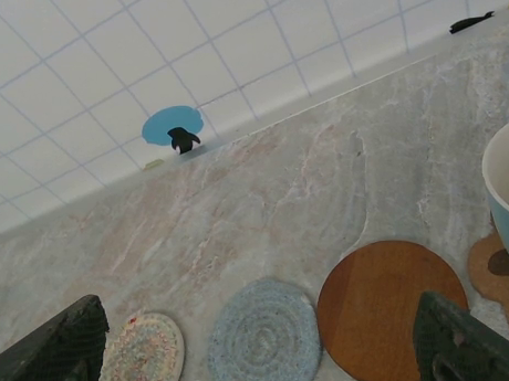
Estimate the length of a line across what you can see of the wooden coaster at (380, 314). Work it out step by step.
Real size ~ 10.9 cm
Edge pixels: (347, 373), (425, 247)
Size in the image = sqrt((425 - 347)**2 + (373 - 247)**2) = 148 px
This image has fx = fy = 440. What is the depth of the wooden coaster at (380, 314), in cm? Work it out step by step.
Distance from the camera = focal length * real size / size in the image = 440 * 10.9 / 148 = 32.4 cm
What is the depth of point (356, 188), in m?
0.412
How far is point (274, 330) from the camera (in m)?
0.352
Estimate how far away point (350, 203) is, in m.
0.404
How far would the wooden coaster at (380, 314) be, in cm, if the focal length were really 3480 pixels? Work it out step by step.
Distance from the camera = focal length * real size / size in the image = 3480 * 10.9 / 148 = 256.3 cm
